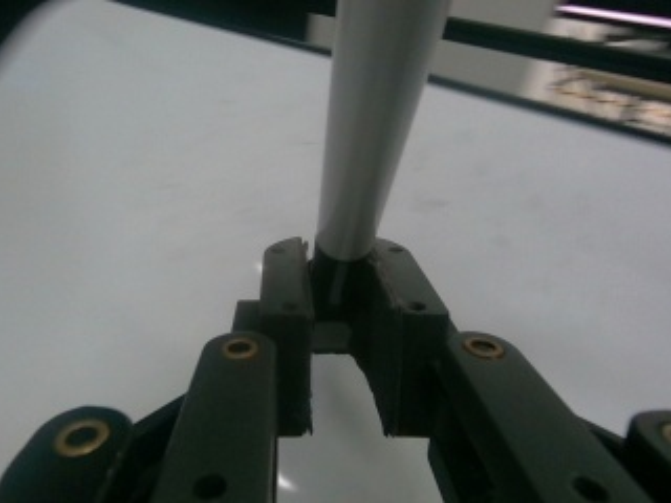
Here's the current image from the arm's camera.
How far is the marker at <374, 116> from where the picture was taken?
A. 4.1 centimetres
B. 6.4 centimetres
B. 6.4 centimetres
Estimate depth: point <336, 380>.
A. 10.5 centimetres
B. 21.8 centimetres
C. 45.0 centimetres
D. 93.1 centimetres
A. 10.5 centimetres
Is point <453, 445> more than 5 centimetres from where the picture was taken?
A. Yes
B. No
A. Yes
Checking: how far is point <460, 126> from my camera right now?
A. 2.0 centimetres
B. 14.3 centimetres
C. 3.9 centimetres
D. 7.4 centimetres
B. 14.3 centimetres
How far from the camera would you say point <504, 70> is?
A. 141.5 centimetres
B. 66.0 centimetres
A. 141.5 centimetres
I'd like the distance from the camera to point <326, 321>.
A. 9.7 centimetres
B. 17.4 centimetres
A. 9.7 centimetres
